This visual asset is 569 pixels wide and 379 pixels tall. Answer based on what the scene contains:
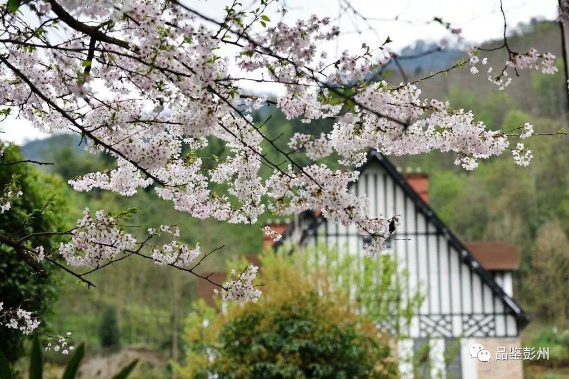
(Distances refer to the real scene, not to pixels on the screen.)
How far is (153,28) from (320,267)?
27.4 feet

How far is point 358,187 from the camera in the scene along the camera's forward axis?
44.8 feet

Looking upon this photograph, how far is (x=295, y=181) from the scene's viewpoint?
3.25 m

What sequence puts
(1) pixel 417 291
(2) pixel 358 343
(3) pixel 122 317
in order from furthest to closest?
(3) pixel 122 317 > (1) pixel 417 291 > (2) pixel 358 343

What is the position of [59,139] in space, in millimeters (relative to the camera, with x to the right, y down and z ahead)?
(-16064, -3614, 49000)

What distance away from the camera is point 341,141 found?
3303mm

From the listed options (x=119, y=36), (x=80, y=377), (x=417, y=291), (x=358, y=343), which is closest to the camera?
(x=119, y=36)

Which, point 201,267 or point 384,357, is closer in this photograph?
point 384,357

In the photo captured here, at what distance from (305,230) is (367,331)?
3.74m

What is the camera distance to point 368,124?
3.26 meters

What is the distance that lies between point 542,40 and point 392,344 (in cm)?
5198

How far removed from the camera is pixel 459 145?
3342mm

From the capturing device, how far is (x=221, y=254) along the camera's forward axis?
2612cm

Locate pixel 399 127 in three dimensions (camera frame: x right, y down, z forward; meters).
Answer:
(0.54, -0.29, 3.22)

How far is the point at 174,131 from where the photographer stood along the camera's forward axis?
10.7 feet

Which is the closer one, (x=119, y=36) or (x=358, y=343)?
(x=119, y=36)

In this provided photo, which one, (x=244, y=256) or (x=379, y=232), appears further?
(x=244, y=256)

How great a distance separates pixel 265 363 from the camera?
8.95 meters

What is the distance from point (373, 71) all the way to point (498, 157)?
124ft

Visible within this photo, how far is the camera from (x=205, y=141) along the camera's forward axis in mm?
3537

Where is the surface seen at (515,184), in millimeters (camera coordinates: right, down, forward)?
(11881, -257, 35281)

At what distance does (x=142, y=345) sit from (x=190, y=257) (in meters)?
20.6

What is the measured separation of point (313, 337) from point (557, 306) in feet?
68.6
